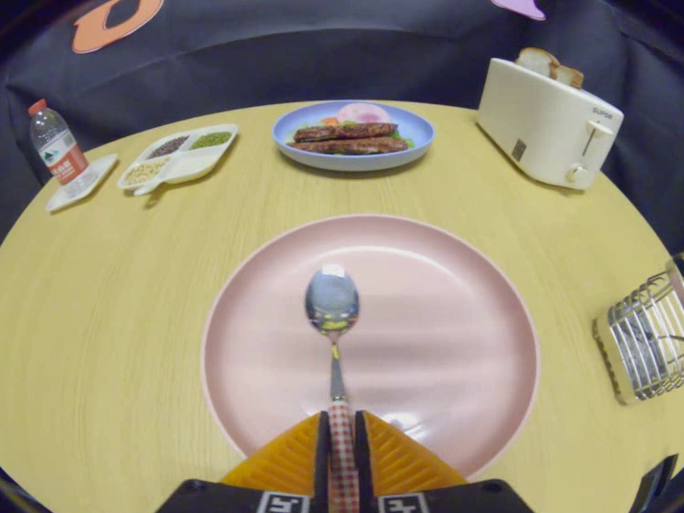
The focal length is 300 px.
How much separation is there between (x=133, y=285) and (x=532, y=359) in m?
0.315

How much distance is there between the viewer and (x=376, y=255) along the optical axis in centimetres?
21.8

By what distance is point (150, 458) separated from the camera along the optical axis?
11.5 centimetres

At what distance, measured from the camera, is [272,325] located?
0.582ft

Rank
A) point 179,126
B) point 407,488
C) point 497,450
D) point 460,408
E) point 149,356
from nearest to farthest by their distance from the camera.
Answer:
point 407,488, point 497,450, point 460,408, point 149,356, point 179,126

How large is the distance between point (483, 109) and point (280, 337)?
1.604ft

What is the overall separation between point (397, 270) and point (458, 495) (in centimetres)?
17.2

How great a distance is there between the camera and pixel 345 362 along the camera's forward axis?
16.3 centimetres

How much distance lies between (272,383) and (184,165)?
31.8 cm

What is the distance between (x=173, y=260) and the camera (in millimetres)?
233

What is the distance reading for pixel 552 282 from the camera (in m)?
0.208

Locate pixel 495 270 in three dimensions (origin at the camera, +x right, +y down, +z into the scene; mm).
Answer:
(108, 9, 189)

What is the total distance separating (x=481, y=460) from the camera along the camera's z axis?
106 millimetres

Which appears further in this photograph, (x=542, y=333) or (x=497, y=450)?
(x=542, y=333)

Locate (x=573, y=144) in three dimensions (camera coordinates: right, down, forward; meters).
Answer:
(0.266, -0.165, 0.243)

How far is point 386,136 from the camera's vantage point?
31.7cm

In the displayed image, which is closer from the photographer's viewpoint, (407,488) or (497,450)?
(407,488)

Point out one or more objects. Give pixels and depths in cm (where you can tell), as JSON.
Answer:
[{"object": "divided white dish", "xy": [179, 156], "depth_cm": 33.3}, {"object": "spoon", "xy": [332, 305], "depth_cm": 18.3}, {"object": "pink plate", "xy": [455, 273], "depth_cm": 20.5}, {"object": "water bottle", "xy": [57, 148]}, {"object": "cream toaster", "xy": [549, 122], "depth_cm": 24.5}, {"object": "wire cutlery holder", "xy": [653, 342]}]
